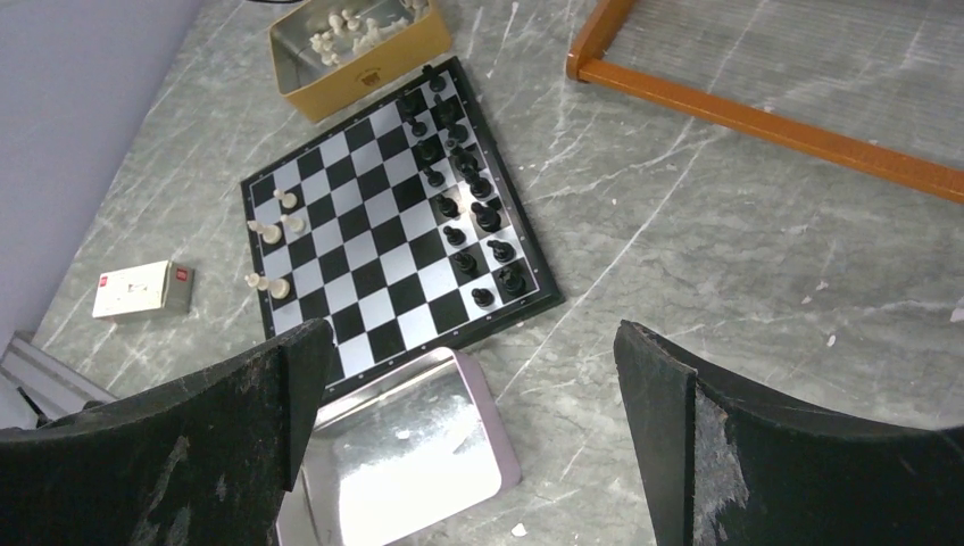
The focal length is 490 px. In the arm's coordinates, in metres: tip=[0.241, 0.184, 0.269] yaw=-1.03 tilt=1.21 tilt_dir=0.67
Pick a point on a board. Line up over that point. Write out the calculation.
Board: at (376, 279)
Where the gripper would land: (594, 394)
Offset right in the image ≈ -0.191 m
Offset up in the image ≈ 0.107 m
Image right, in the arm's axes = (cos(yaw), sin(yaw)) = (cos(-1.03), sin(-1.03)) = (0.515, -0.857)
Image up, in the arm's axes = (-sin(yaw), cos(yaw)) = (0.857, 0.515)
Move = offset right × image right + offset up × image up = -0.191 × (0.515, -0.857) + 0.107 × (0.857, 0.515) = (-0.007, 0.219) m
Target = tip + move = (0.241, 0.184) + (-0.007, 0.219) = (0.234, 0.403) m
Length of the move = √((-0.007)² + 0.219²) = 0.219 m
Lined up to begin with (within 0.02 m)? 0.219 ≥ 0.02, so no
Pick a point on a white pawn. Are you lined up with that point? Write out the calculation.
White pawn: at (296, 224)
Where the gripper would land: (594, 394)
Offset right in the image ≈ -0.286 m
Offset up in the image ≈ 0.171 m
Image right, in the arm's axes = (cos(yaw), sin(yaw)) = (cos(-1.03), sin(-1.03)) = (0.515, -0.857)
Image up, in the arm's axes = (-sin(yaw), cos(yaw)) = (0.857, 0.515)
Move = offset right × image right + offset up × image up = -0.286 × (0.515, -0.857) + 0.171 × (0.857, 0.515) = (-0.001, 0.333) m
Target = tip + move = (0.241, 0.184) + (-0.001, 0.333) = (0.240, 0.517) m
Length of the move = √((-0.001)² + 0.333²) = 0.333 m
Lined up (within 0.02 m)? 0.333 ≥ 0.02, so no
